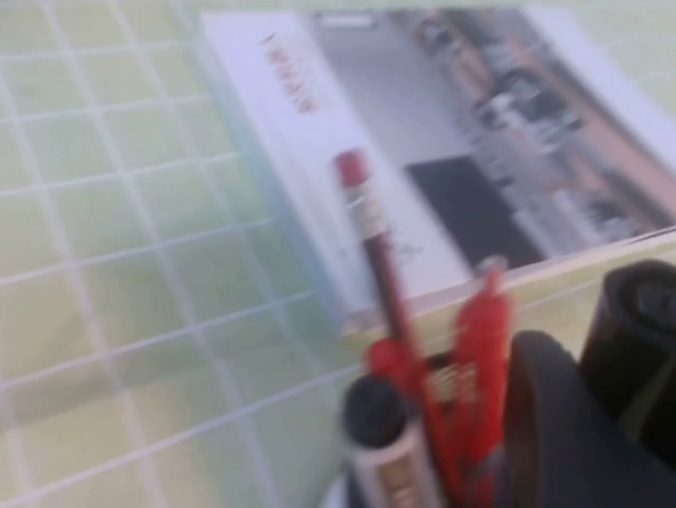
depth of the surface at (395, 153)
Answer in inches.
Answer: Maybe 14.6 in.
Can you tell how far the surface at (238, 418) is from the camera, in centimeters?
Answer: The depth is 28.0 cm.
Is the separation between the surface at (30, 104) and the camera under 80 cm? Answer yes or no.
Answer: yes
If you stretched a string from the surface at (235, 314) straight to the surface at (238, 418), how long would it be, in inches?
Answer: Straight line: 2.0 in.
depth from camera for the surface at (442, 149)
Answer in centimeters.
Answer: Roughly 38.5 cm.
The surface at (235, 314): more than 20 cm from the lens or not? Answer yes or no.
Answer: yes
